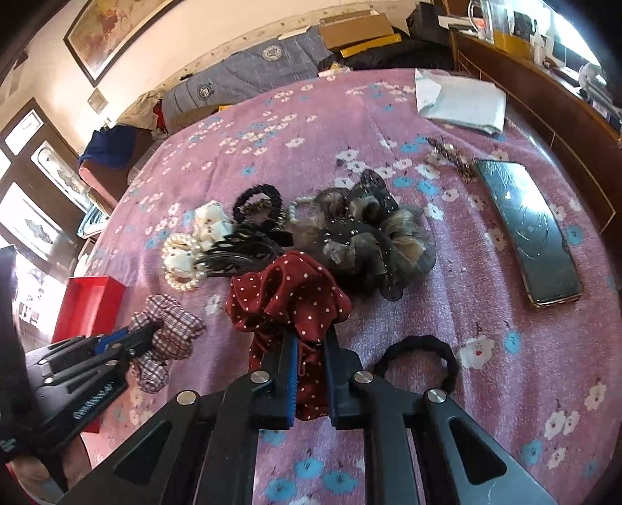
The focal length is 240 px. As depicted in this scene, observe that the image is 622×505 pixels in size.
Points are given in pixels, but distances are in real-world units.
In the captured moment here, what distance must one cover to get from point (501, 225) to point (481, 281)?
0.064 meters

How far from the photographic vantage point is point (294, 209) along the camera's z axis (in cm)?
23.3

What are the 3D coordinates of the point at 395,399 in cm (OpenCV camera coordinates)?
(2.7, 4.1, 6.2)

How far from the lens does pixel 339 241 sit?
0.146 meters

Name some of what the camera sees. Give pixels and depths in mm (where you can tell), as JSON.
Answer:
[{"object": "dark red dotted scrunchie", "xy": [288, 295], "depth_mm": 105}, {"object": "phone", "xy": [528, 232]}, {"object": "plaid scrunchie", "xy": [175, 323], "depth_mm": 155}, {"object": "grey tulle scrunchie", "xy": [369, 241], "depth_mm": 140}, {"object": "white packet", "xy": [462, 100], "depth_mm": 237}, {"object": "black hair tie", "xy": [415, 361]}]

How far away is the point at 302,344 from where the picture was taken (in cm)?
10.2

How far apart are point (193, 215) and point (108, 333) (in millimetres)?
210

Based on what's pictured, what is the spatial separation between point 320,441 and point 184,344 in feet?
0.386

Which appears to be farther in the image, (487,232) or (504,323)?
(487,232)

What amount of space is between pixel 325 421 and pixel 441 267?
137mm

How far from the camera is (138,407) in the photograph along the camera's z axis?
176 millimetres

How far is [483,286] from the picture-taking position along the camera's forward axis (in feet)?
0.463

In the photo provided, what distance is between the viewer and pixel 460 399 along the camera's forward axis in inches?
4.42

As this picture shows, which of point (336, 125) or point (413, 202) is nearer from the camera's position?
point (413, 202)

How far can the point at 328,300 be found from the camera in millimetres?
112

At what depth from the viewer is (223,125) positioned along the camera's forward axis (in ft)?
1.470

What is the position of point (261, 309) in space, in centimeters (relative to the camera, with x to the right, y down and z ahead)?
(-2.1, 1.9, 11.0)
